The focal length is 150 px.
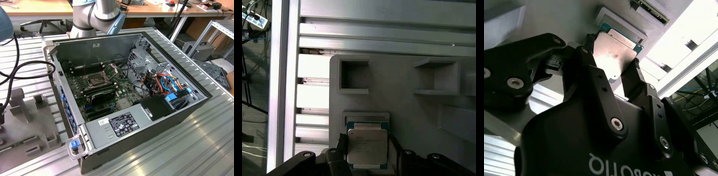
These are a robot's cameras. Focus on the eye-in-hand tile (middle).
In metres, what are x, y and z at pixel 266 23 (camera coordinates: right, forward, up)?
(-0.639, 0.995, 0.465)

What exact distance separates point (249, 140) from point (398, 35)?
1282mm

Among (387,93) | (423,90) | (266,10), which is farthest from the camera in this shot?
(266,10)

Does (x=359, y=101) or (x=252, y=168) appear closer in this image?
(x=359, y=101)

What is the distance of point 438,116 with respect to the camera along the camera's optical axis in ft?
0.61

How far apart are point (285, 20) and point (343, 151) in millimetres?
179

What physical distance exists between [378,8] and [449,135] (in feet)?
0.62

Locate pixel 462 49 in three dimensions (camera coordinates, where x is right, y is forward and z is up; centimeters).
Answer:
(13.9, 19.0, 5.4)

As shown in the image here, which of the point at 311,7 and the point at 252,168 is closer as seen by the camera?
the point at 311,7

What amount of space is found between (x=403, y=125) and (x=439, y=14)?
15.3 cm

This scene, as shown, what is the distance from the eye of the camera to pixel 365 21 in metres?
0.19

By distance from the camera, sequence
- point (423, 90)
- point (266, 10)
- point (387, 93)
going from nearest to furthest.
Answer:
1. point (423, 90)
2. point (387, 93)
3. point (266, 10)

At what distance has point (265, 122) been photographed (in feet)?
3.41

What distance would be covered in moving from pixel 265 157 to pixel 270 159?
1.10 meters

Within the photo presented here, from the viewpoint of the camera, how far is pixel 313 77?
0.19m

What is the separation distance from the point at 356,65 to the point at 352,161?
0.11 metres

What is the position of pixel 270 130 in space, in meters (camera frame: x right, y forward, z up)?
(-0.117, 0.192, -0.053)

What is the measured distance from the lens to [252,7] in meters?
1.00

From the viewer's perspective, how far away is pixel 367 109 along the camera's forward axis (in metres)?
0.18

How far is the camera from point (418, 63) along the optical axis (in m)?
0.17

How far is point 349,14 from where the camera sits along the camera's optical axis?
187 millimetres

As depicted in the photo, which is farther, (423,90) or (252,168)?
(252,168)

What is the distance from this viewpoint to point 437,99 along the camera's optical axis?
0.609ft
